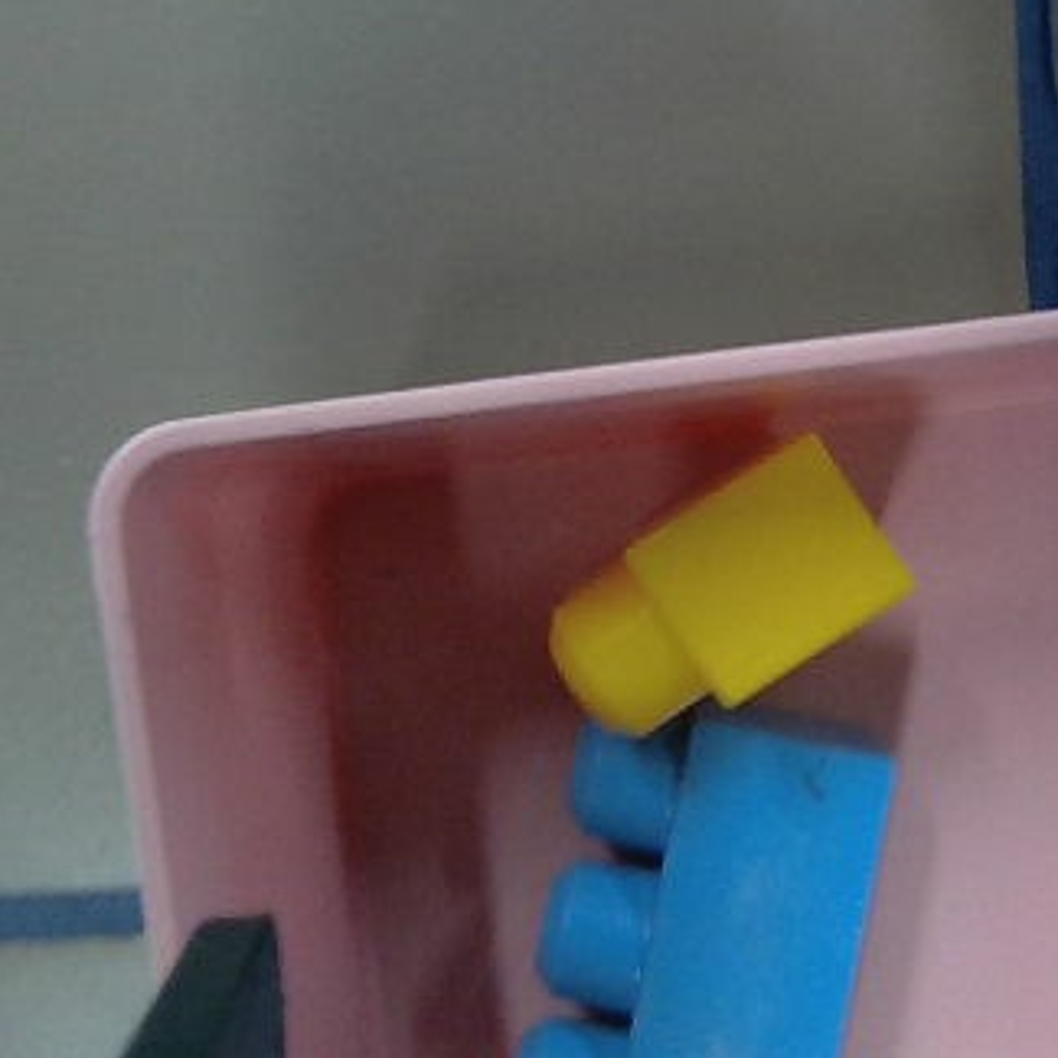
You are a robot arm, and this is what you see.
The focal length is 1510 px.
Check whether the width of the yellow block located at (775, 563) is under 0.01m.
No

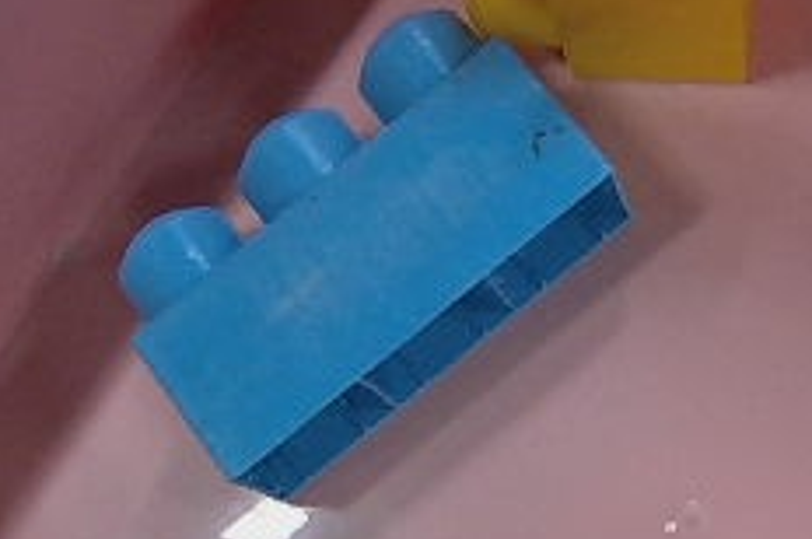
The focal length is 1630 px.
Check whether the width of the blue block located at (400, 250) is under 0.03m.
No

